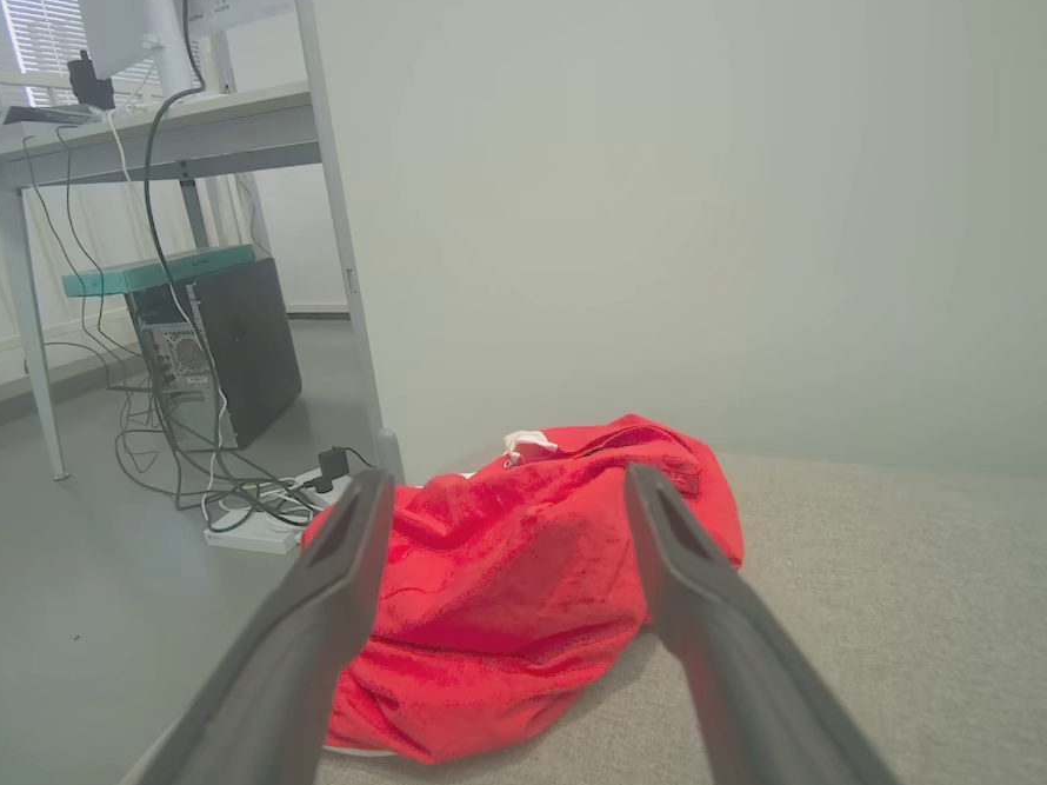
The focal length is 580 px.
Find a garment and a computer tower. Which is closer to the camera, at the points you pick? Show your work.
Garment: pixel (512, 600), depth ≈ 24.6 cm
Computer tower: pixel (229, 297), depth ≈ 160.8 cm
Depths: 24.6 < 160.8
Answer: garment
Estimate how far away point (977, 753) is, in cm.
22.3
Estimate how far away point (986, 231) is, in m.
0.597
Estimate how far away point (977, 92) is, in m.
0.555
